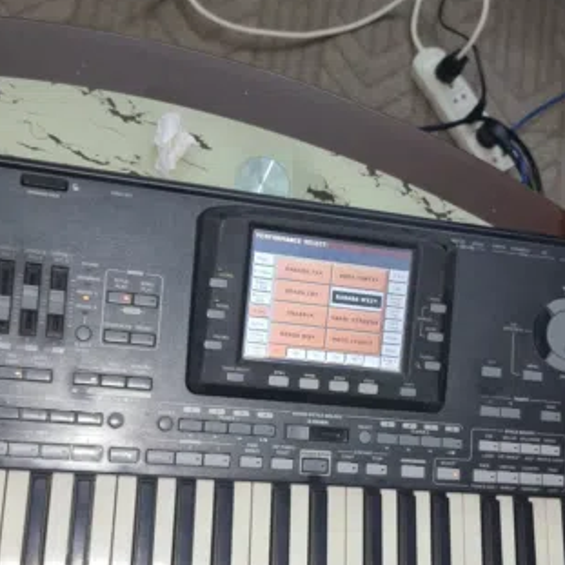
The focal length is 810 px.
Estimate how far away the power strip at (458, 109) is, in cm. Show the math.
Opposite edges: (421, 47), (503, 171)
True size ≈ 23.7 cm
Size in pixels = √((503 − 421)² + (171 − 47)²) = 149 px
Depth = focal length × true size / size in pixels = 810 × 23.7 / 149 = 128.8 cm
